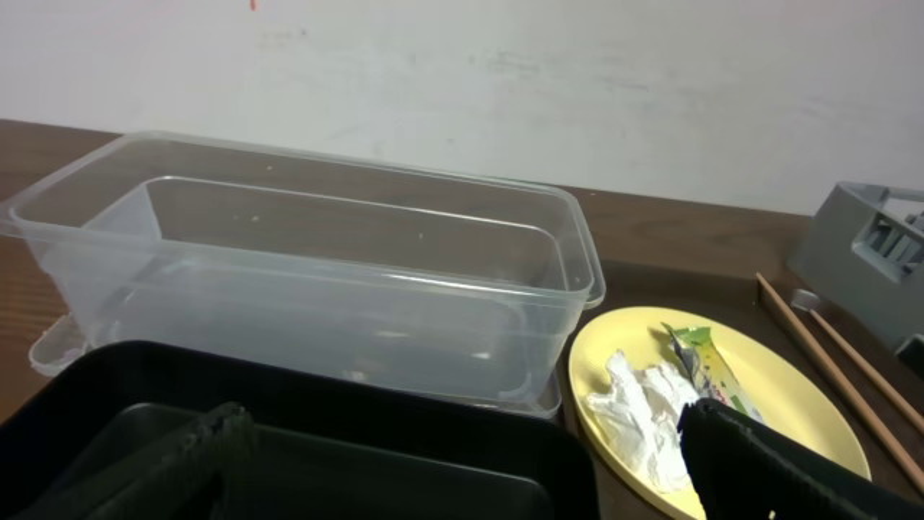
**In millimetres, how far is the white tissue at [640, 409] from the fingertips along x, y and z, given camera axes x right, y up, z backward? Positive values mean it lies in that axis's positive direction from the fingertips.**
(105, -54, -181)

